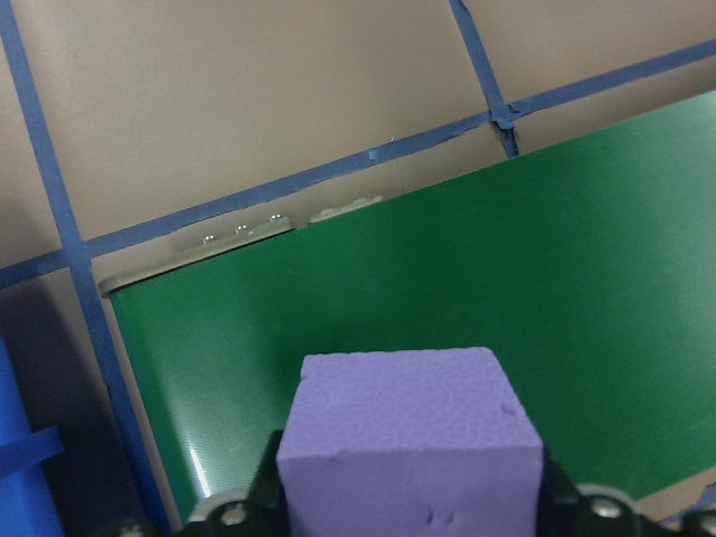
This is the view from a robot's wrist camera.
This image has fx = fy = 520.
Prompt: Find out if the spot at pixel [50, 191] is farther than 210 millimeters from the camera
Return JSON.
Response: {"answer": true}

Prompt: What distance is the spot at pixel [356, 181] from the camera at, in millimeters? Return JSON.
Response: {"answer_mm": 285}

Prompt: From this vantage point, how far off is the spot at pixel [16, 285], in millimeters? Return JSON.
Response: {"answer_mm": 267}

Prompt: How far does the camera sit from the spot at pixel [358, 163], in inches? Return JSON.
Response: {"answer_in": 11.3}

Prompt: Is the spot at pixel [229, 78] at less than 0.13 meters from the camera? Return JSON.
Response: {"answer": false}

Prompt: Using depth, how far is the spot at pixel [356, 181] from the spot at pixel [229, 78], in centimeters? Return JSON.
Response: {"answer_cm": 9.1}

